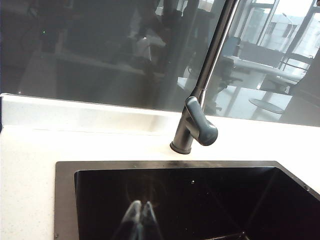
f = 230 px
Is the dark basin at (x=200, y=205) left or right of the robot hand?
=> right
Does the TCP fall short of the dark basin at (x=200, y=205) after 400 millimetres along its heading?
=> nope
